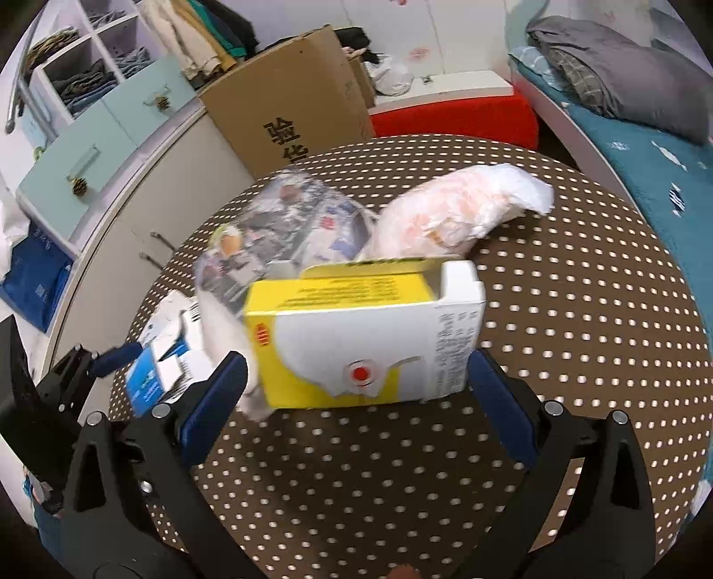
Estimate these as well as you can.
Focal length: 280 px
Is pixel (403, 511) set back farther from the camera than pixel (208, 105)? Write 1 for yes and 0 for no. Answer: 0
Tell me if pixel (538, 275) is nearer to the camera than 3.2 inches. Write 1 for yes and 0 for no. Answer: 0
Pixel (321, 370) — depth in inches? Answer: Approx. 4.2 inches
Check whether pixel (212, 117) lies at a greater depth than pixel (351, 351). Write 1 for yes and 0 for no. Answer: 1
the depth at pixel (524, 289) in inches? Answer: Approx. 5.4 inches
